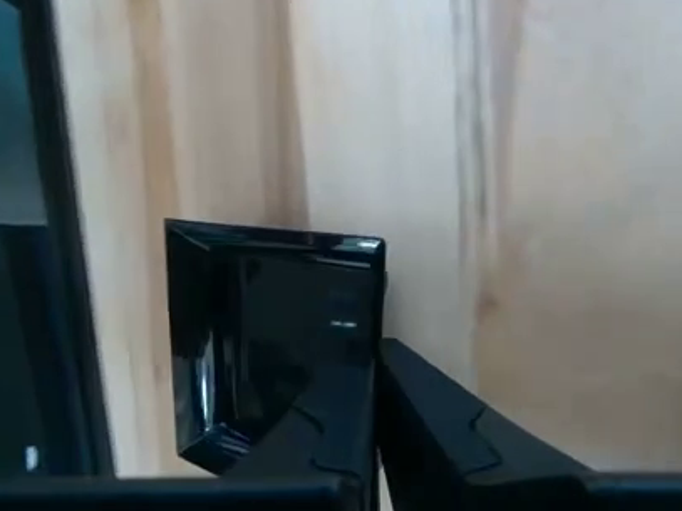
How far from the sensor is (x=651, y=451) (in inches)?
3.74

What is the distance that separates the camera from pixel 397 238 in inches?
4.62

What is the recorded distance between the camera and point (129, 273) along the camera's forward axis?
17.2cm

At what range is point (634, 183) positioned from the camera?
3.60 inches

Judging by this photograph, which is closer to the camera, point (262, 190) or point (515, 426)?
point (515, 426)

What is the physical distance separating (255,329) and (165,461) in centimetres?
8.3

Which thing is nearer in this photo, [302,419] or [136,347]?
[302,419]

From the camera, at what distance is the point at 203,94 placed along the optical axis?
143 millimetres

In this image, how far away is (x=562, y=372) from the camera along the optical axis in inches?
4.00

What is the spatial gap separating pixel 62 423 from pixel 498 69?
7.52 inches

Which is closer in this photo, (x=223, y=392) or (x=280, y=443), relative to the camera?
(x=280, y=443)

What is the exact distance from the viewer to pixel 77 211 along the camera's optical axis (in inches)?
7.19

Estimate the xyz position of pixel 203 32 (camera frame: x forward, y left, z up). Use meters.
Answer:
(0.141, 0.036, 0.058)

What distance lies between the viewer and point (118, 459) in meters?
0.190

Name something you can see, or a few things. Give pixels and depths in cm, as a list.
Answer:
- square plate [267, 340]: 12.1 cm
- black frame rail [67, 215]: 18.6 cm

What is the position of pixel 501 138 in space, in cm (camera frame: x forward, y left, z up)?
(10.3, -3.0, 2.2)

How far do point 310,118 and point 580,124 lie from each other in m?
0.058

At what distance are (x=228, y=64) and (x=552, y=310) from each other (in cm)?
9.6
